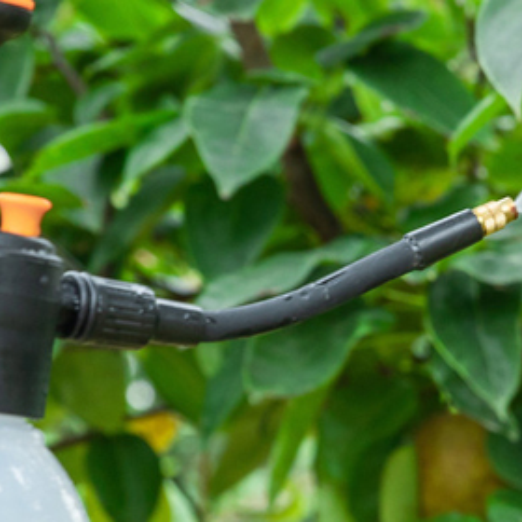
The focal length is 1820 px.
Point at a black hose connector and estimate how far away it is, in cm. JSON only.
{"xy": [327, 293], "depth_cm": 77.6}
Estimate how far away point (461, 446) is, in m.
1.377
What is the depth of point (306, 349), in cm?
123.8
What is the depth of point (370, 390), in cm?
139.1
